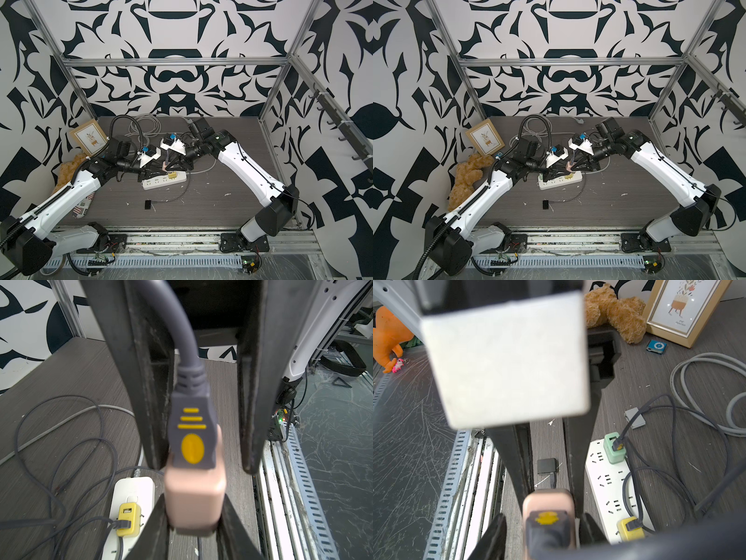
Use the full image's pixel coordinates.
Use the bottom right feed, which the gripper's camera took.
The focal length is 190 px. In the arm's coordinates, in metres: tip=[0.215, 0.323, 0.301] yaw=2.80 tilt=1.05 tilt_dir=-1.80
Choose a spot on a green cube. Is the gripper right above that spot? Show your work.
Green cube: at (614, 447)
Going straight down, the gripper lands at: (547, 521)
Gap right in the image ~ 0.075 m
Gap up in the image ~ 0.117 m
Image right, in the arm's axes = (cos(yaw), sin(yaw)) = (cos(2.80), sin(2.80)) = (-0.942, 0.335)
Image up, in the arm's axes = (-sin(yaw), cos(yaw)) = (-0.335, -0.942)
Move = gap right * image right + gap up * image up = 0.075 * (-0.942, 0.335) + 0.117 * (-0.335, -0.942) = (-0.110, -0.085) m
Goal = tip + move = (0.215, 0.323) + (-0.110, -0.085) = (0.105, 0.238) m
Length of the move = sqrt((-0.110)**2 + (-0.085)**2) = 0.139 m
Lined up (within 0.02 m)? 0.139 >= 0.02, so no
